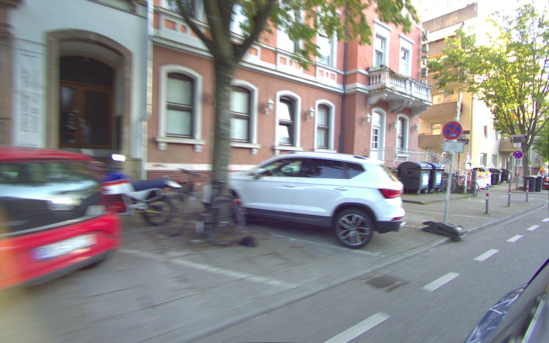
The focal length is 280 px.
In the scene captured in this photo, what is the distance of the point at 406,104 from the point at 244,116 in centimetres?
943

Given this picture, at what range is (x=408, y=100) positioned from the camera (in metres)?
15.0

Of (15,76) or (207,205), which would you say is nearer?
(207,205)

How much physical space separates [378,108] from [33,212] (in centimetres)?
1471

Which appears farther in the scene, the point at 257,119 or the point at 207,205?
the point at 257,119

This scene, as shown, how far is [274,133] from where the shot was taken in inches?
451

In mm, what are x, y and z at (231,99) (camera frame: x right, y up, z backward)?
(-663, 1130, -4813)

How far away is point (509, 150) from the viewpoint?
31.9 m

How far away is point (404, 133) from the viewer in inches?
655

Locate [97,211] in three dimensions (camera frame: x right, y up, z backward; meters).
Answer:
(-1.98, -0.47, -3.24)

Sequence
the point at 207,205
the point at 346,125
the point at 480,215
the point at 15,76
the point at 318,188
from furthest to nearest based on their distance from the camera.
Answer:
the point at 346,125 → the point at 480,215 → the point at 15,76 → the point at 318,188 → the point at 207,205

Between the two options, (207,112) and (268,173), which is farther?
(207,112)

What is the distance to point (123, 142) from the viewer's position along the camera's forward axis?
8130mm

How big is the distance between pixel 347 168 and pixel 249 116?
6400 mm

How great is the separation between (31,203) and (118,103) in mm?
7193

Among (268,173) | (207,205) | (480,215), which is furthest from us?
(480,215)

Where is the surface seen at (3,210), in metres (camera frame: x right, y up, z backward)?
(-2.32, -0.35, -2.47)

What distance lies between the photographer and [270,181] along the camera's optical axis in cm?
561

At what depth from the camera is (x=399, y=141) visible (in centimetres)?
1663

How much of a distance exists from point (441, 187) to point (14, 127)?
1605cm

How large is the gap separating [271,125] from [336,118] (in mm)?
4086

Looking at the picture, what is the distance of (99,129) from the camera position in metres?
9.08

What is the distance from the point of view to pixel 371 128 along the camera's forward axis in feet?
46.7
